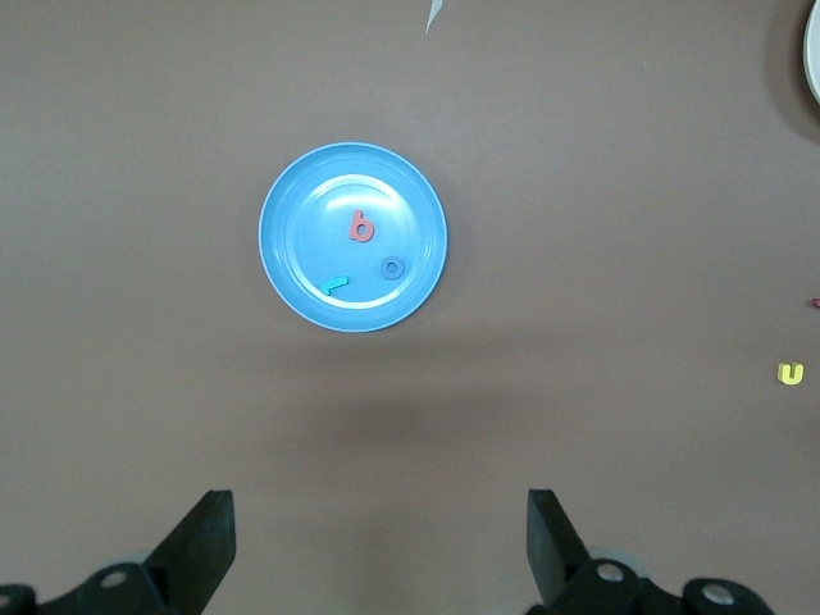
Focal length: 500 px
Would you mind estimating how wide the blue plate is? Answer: 19.6 centimetres.
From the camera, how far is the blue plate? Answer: 53.3 centimetres.
